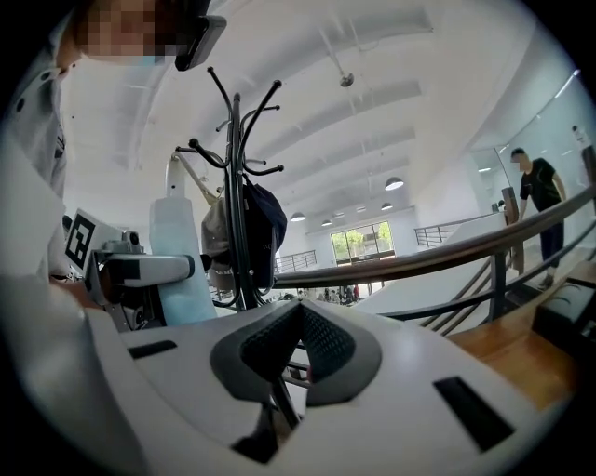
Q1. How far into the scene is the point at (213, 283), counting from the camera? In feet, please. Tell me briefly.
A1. 1.2 feet, roughly.

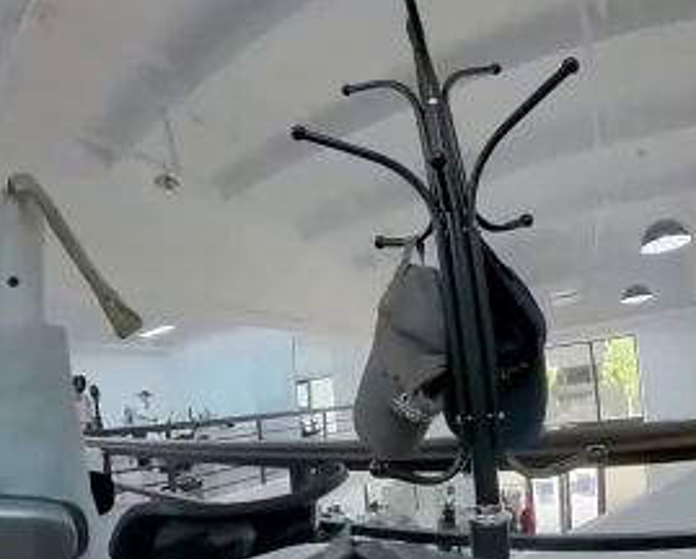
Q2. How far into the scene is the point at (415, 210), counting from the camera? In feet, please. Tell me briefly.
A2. 16.9 feet, roughly.

